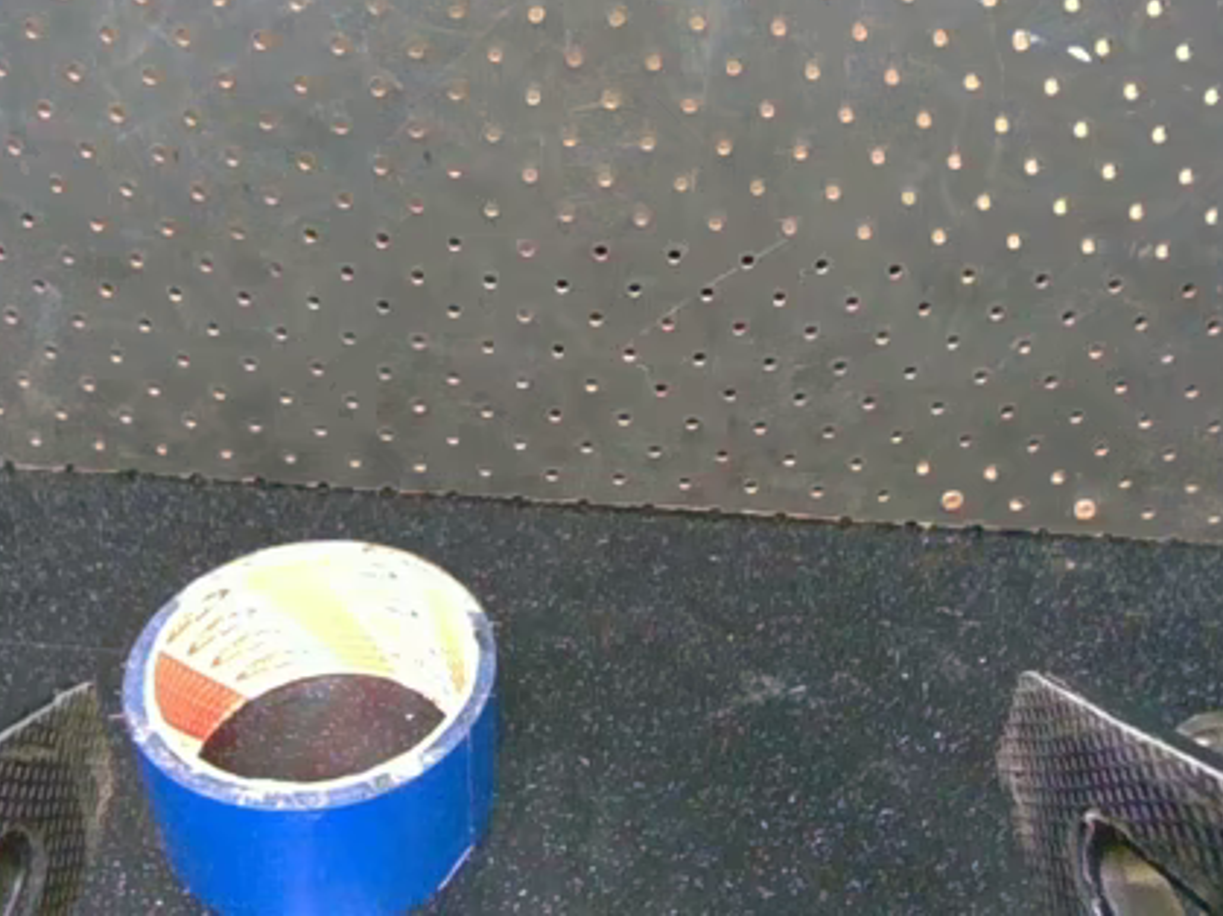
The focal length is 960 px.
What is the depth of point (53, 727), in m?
0.086
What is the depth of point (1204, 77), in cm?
30.4
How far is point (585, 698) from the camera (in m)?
0.297
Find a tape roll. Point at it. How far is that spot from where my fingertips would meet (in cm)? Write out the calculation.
Where the fingertips would meet: pixel (561, 693), depth ≈ 9.9 cm
Tape roll: pixel (319, 628), depth ≈ 28.9 cm
Ahead = object depth - fingertip depth = 28.9 - 9.9 = 19.0 cm
Right of the fingertips ≈ -7.2 cm
Down from the fingertips ≈ 3.9 cm
Straight-line distance = √(ahead² + right² + down²) = √(19.0² + (-7.2)² + 3.9²) = 20.7 cm
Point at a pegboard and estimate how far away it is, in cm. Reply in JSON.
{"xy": [845, 191], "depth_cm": 32.4}
